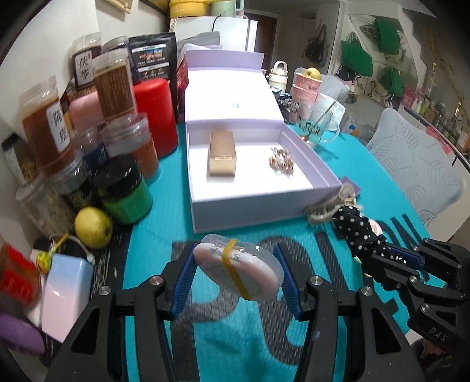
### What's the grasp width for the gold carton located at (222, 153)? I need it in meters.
0.044 meters

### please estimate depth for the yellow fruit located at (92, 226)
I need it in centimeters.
17.1 centimeters

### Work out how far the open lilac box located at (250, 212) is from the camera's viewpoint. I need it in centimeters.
22.6 centimeters

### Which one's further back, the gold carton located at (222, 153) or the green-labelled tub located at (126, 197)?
The gold carton

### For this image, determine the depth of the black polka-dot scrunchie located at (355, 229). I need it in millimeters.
112 millimeters

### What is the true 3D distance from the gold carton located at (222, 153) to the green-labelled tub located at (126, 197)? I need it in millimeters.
165 millimeters

